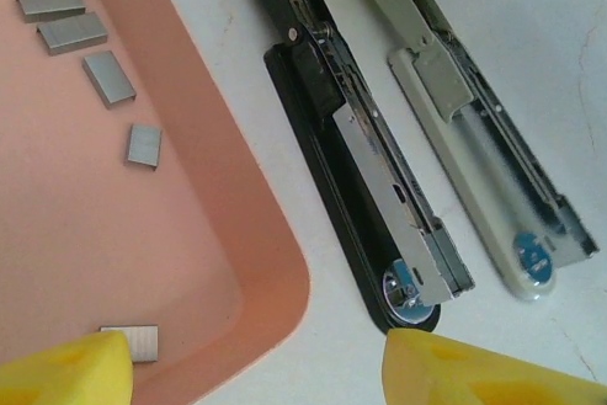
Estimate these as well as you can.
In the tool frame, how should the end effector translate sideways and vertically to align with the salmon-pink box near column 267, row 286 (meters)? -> right by 0.004 m, then down by 0.038 m
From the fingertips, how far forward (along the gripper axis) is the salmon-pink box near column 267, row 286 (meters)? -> approximately 0.068 m
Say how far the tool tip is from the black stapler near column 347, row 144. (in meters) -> approximately 0.139 m
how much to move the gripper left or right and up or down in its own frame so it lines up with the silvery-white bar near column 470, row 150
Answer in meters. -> right by 0.111 m, then down by 0.025 m
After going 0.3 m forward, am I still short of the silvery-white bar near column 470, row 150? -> no
